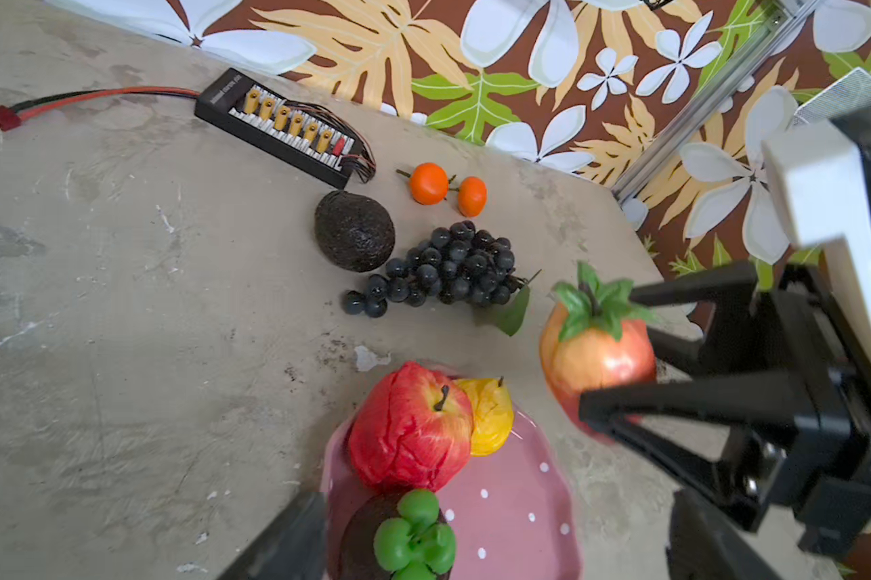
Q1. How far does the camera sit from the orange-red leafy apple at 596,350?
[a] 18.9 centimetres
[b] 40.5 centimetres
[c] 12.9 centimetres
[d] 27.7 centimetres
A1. a

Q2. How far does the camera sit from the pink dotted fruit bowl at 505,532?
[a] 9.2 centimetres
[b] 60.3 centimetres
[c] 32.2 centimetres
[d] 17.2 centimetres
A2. c

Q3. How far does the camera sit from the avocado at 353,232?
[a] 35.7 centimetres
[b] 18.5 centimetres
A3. a

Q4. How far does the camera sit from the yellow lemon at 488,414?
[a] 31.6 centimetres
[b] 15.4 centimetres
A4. a

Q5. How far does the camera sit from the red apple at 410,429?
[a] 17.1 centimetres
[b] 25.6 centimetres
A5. b

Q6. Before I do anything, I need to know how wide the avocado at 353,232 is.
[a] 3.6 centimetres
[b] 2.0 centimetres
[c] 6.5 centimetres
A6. c

